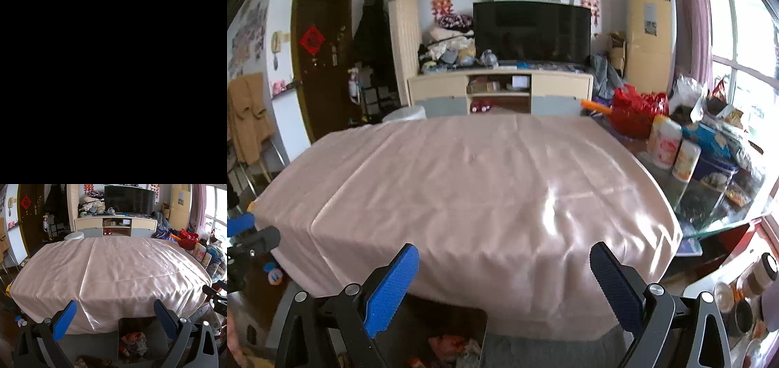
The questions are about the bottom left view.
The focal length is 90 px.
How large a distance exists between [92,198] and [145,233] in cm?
123.9

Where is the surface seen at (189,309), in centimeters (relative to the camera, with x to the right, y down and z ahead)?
(38.3, 17.6, 34.1)

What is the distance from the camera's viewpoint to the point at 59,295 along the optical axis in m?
0.248

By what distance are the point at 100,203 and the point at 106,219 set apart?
40.2 centimetres

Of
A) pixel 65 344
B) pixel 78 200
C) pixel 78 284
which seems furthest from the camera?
pixel 78 200

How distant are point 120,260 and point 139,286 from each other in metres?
0.162

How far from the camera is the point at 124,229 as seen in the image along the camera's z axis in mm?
1691

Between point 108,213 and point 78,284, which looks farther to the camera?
point 108,213

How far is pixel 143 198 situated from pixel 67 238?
169.8cm

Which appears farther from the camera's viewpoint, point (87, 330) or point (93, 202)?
point (93, 202)

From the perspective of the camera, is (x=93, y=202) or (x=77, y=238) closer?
(x=77, y=238)

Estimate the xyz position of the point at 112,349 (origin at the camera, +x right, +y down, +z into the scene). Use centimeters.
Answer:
(-1.1, 41.4, 41.0)

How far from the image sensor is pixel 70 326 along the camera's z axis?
34.4 cm

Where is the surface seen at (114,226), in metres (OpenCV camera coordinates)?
(0.016, -0.891, 1.533)

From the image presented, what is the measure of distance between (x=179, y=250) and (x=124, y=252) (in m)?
0.388

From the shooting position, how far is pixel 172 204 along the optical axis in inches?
49.15

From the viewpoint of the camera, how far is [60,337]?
0.062 m

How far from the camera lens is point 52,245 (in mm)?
575

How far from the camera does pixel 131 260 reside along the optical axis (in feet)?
1.292

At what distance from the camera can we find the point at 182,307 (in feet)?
1.060

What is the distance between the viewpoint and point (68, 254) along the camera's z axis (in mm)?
444

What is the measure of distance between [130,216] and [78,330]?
1.741 meters

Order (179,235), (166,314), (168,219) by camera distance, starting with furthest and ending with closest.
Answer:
1. (168,219)
2. (179,235)
3. (166,314)
